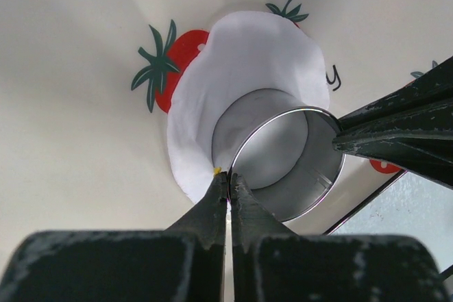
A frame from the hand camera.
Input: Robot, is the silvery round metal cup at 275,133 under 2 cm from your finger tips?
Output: no
